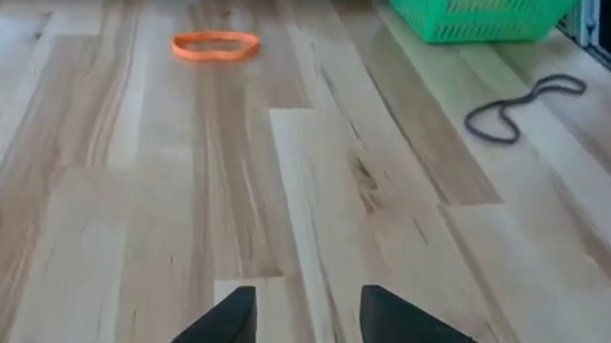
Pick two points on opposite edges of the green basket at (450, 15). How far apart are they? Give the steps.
Actual size ≈ 14.0 cm
Edge pixels: (402, 15), (561, 15)
Size in the image = 561 − 402 = 159 px
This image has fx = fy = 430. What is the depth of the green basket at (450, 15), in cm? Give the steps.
Depth = focal length × actual size / size in the image = 430 × 14.0 / 159 = 37.9 cm
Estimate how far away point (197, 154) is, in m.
0.270
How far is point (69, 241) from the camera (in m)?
0.220
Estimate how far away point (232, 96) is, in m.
0.314
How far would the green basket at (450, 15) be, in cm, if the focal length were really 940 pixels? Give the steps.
Depth = focal length × actual size / size in the image = 940 × 14.0 / 159 = 82.8 cm
